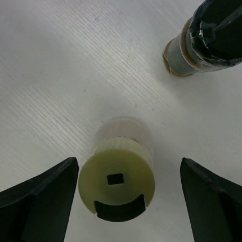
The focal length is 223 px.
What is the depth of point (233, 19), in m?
0.12
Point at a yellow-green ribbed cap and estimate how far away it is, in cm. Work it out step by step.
Location: (118, 179)
Edge pixels: (78, 178), (153, 178)
Span in pixels = 153 - 78 = 75 px
Actual span ≈ 4.4 cm
Distance from the camera = focal length × actual span / span in pixels = 223 × 4.4 / 75 = 13.1 cm
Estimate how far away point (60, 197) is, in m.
0.11
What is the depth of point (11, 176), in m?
0.24
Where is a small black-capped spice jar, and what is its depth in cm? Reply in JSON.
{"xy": [220, 33], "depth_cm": 12.1}
